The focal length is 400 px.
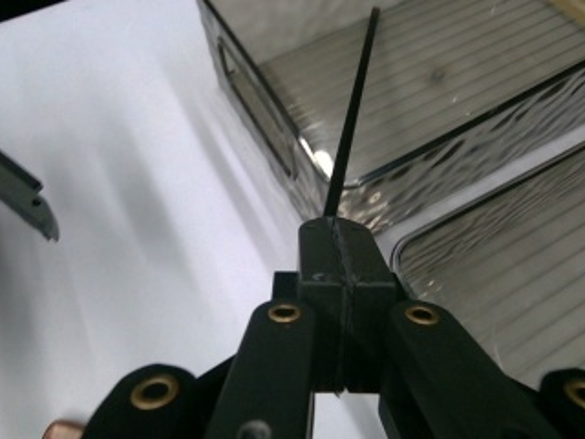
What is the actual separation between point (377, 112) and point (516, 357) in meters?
0.158

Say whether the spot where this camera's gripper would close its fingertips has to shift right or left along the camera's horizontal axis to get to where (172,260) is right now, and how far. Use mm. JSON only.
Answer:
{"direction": "left", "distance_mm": 74}

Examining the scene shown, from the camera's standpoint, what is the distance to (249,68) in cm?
17.5

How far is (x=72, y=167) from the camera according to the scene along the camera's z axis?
9.90 inches

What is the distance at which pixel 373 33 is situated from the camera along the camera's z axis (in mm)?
280

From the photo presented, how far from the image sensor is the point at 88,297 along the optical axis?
21.3 cm

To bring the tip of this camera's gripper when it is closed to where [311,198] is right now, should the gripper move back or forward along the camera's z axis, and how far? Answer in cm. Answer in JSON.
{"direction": "forward", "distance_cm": 6.8}

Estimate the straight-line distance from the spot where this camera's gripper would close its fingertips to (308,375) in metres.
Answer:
0.058

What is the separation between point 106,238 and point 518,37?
0.302m

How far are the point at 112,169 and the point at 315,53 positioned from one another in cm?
15.8

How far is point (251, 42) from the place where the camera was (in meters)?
0.262

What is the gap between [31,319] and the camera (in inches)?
8.25

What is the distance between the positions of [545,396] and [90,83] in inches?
12.39

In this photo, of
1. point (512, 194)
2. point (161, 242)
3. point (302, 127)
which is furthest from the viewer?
point (302, 127)

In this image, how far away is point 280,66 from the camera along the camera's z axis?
0.276 m

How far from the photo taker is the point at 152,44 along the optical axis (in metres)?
0.297

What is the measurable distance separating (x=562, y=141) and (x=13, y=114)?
358mm

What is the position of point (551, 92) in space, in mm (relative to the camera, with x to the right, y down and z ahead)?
(111, -55, 170)

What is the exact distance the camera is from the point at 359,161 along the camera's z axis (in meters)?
0.238

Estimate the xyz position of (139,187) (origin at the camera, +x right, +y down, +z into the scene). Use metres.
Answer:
(-0.093, -0.020, 0.241)

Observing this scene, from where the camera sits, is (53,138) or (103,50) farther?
(103,50)

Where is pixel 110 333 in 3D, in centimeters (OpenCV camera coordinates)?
(-9.4, 5.9, 20.4)

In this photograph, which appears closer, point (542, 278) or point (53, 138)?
point (542, 278)

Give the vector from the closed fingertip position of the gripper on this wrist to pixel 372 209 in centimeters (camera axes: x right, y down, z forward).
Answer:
(2.6, -1.1, 5.9)

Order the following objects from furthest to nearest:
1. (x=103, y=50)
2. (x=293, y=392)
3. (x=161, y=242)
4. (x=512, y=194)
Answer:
1. (x=103, y=50)
2. (x=161, y=242)
3. (x=512, y=194)
4. (x=293, y=392)

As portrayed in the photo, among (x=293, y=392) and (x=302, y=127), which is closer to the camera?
(x=293, y=392)

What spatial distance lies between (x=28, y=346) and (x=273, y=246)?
0.137 metres
